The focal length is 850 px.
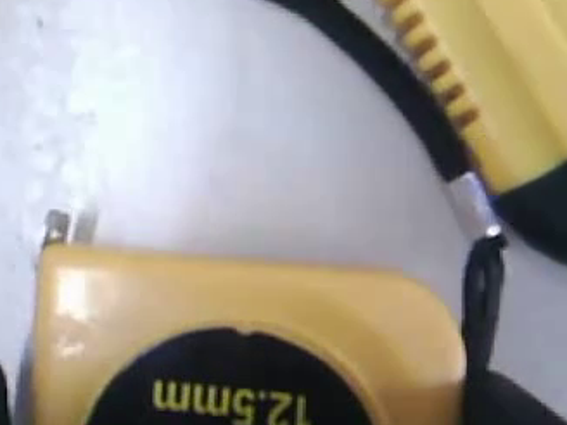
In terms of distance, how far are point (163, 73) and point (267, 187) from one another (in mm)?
24

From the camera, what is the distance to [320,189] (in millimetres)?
132

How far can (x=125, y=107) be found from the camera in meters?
0.133

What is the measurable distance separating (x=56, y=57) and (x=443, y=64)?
59mm

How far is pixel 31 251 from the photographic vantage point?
5.21 inches

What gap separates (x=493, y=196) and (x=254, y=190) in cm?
3.5

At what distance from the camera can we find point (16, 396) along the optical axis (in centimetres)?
13.2

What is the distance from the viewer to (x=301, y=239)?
0.132 meters

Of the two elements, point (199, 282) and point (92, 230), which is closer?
point (199, 282)

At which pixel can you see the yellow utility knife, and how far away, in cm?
(519,26), 11.9 cm

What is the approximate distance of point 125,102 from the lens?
133mm

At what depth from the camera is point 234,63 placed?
0.133 meters

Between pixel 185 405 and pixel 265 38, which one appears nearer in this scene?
pixel 185 405

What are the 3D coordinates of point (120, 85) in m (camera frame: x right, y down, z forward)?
(-0.026, -0.020, 0.133)

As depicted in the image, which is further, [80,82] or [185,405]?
[80,82]

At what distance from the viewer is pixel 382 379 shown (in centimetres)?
11.0

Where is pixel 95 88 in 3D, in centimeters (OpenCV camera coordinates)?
(-3.0, -2.0, 13.3)
